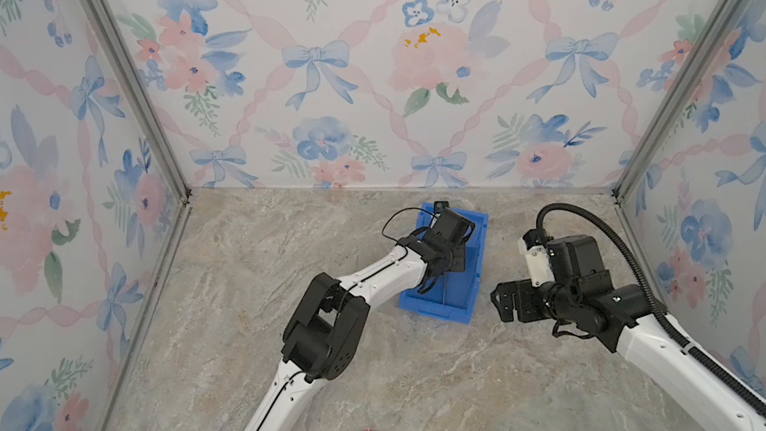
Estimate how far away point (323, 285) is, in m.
0.648
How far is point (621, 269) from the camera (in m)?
1.074
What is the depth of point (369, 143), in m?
1.149
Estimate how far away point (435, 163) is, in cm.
120.2
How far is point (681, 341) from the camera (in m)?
0.517
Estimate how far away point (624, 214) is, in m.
1.235
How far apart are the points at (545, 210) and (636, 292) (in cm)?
16.1
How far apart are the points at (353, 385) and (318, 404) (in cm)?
7.6
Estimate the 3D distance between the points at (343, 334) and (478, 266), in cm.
41.7
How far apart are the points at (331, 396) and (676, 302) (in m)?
0.807
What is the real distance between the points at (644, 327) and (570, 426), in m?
0.399
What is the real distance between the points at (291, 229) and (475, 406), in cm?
59.3
